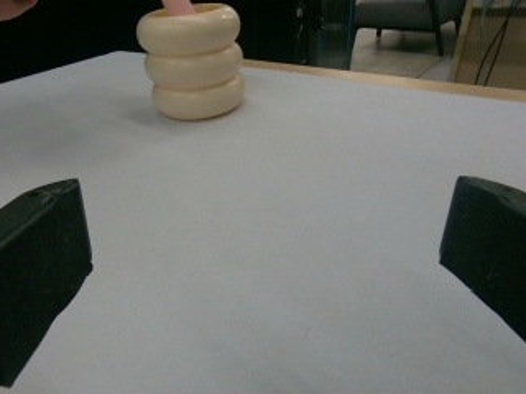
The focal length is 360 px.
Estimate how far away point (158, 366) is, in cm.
15.1
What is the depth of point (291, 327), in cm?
16.1
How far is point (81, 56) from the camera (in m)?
0.861
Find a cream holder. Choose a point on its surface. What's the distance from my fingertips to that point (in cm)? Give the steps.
Where the fingertips would meet: pixel (267, 217), depth ≈ 11.2 cm
Cream holder: pixel (188, 41), depth ≈ 32.4 cm
Forward = object depth - fingertip depth = 32.4 - 11.2 = 21.2 cm
Right of the fingertips ≈ -5.5 cm
Down from the fingertips ≈ -14.8 cm
Distance = √(forward² + right² + down²) = √(21.2² + (-5.5)² + (-14.8)²) = 26.4 cm
